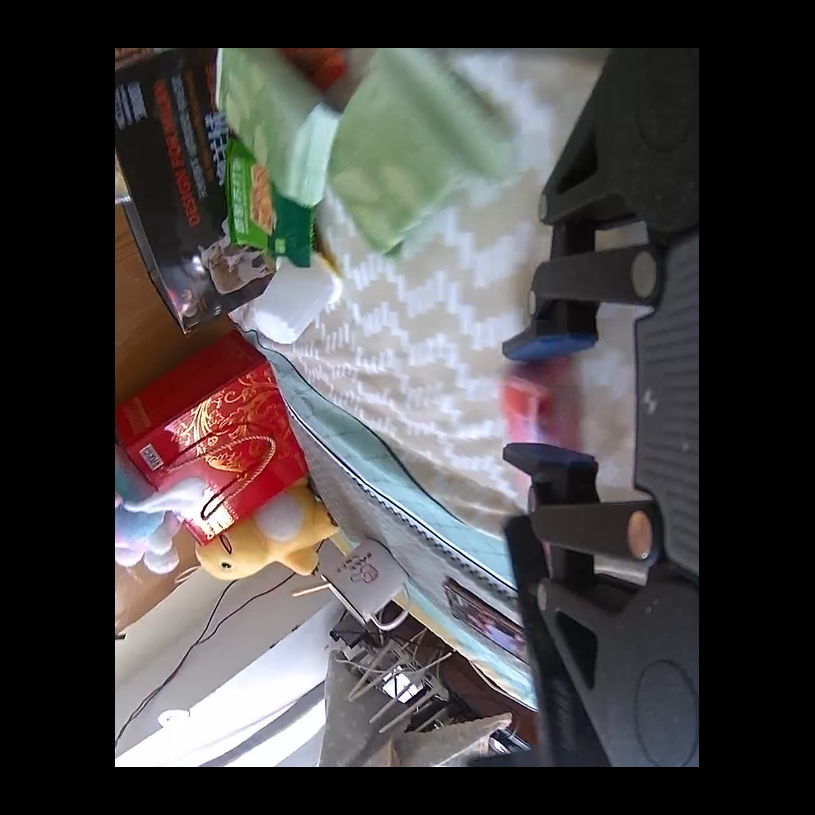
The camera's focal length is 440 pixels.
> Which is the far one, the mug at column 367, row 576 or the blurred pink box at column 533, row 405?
The mug
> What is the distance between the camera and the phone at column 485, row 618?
Approx. 39.5 centimeters
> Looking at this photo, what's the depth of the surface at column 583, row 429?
Approx. 17.5 centimeters
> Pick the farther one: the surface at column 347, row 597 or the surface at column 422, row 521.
The surface at column 347, row 597
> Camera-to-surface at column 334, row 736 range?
Approx. 71.0 centimeters
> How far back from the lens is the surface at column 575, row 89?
Approx. 8.5 centimeters
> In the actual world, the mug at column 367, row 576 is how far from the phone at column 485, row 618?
Approx. 18.0 centimeters
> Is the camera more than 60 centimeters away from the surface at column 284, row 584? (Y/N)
Y
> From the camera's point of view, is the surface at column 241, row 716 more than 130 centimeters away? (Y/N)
N
